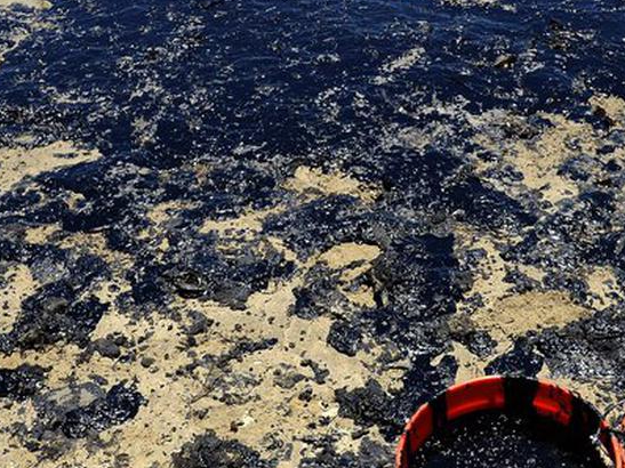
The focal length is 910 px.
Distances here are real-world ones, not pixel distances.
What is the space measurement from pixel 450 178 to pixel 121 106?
280 centimetres

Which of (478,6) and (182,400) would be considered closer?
(182,400)

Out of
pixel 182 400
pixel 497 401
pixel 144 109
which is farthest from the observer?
pixel 144 109

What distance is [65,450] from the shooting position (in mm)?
4657

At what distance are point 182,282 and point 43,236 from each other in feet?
3.70

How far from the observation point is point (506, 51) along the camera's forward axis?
7.84 m

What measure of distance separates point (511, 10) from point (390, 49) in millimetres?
1378

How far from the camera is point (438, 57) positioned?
25.7 feet

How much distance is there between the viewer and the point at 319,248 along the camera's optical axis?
19.2 ft

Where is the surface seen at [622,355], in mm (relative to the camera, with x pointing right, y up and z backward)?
(1711, -672, -4897)

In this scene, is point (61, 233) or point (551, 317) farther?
point (61, 233)

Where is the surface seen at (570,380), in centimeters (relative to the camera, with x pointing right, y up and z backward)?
(138, -78, -476)

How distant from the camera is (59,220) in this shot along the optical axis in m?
6.28

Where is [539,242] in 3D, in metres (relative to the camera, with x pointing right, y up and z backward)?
(1.46, -0.06, -5.74)

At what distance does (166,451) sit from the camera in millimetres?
4602

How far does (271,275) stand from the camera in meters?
5.65

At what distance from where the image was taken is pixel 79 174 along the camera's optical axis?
6.73 metres

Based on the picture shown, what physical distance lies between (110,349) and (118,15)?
4584 millimetres

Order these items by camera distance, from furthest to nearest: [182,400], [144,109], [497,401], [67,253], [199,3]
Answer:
[199,3] → [144,109] → [67,253] → [182,400] → [497,401]

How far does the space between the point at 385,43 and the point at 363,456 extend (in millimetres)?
4571

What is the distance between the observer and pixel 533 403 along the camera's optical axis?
3.34 meters

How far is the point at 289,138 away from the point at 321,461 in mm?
3100

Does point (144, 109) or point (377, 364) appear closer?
point (377, 364)
